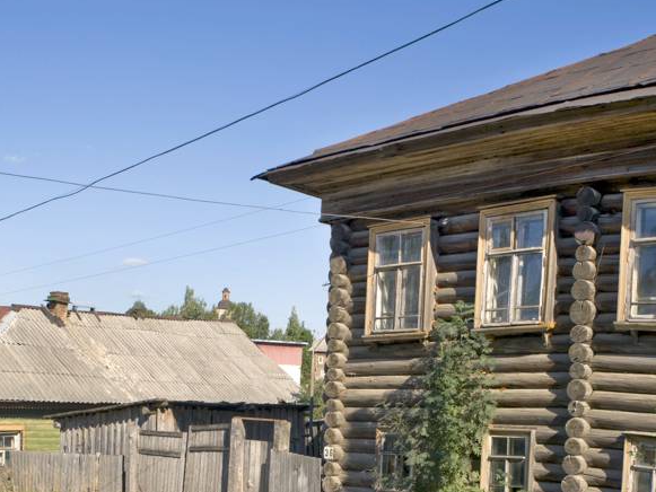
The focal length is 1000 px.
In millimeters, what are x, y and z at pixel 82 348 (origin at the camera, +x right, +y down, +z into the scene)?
(-7288, 3040, 29623)

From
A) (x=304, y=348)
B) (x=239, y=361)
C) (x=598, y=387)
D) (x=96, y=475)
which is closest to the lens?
(x=598, y=387)

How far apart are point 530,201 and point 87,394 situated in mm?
17181

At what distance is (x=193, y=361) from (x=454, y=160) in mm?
18969

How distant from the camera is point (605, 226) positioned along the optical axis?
12924mm

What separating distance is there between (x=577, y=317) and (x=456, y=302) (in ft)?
6.45

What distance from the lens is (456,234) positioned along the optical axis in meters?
14.8

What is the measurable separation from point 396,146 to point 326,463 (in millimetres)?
5290

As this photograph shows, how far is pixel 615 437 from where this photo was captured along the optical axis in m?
12.4

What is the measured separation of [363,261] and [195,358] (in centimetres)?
1716

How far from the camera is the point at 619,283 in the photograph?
12577 millimetres

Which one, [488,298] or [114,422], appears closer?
[488,298]

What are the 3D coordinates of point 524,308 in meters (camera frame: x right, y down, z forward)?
(2.69, 0.86, 13.70)

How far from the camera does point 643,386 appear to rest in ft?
40.2

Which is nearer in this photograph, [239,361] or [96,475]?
[96,475]

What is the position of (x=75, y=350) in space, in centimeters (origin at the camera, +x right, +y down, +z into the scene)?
(-741, 306, 2917)

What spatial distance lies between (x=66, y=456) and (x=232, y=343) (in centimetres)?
1539

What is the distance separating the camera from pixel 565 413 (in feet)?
42.9

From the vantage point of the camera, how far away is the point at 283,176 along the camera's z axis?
54.8 feet

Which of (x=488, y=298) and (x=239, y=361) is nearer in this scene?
(x=488, y=298)

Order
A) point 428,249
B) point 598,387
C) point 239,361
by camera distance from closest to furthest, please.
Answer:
point 598,387, point 428,249, point 239,361

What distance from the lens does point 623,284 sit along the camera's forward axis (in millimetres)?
12547

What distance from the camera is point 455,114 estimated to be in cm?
1538
